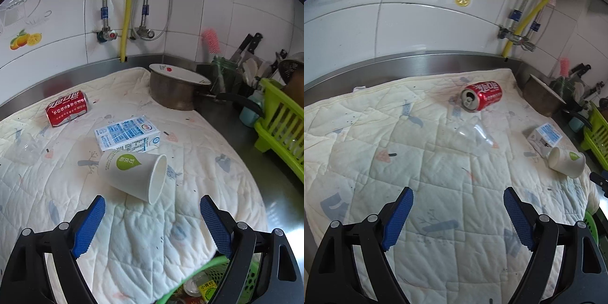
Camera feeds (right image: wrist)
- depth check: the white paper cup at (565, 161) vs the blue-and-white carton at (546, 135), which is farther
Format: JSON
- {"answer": "blue-and-white carton"}
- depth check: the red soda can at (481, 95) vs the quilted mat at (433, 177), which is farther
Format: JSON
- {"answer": "red soda can"}
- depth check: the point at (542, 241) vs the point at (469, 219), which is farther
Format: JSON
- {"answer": "point at (469, 219)"}
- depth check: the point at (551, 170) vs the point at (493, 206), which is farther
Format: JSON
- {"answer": "point at (551, 170)"}
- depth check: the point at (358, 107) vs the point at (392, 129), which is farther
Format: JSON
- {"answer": "point at (392, 129)"}
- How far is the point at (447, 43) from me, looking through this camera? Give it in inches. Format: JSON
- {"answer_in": 10.5}
